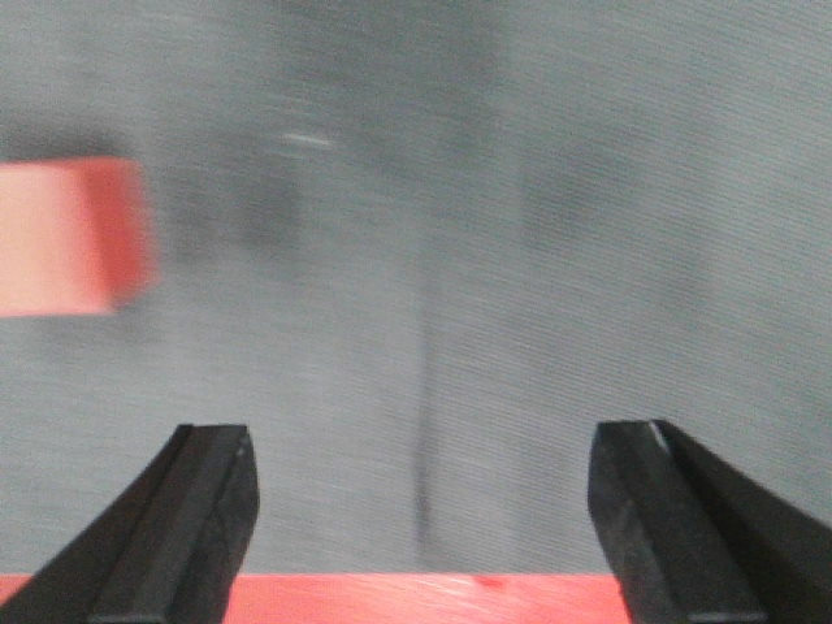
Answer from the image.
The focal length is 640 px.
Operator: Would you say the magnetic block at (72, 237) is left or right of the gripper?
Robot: left
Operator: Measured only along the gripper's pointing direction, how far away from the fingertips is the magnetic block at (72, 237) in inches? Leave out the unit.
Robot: 1.6
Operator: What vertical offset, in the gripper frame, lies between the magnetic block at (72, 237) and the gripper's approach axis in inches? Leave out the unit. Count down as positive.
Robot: -1.2
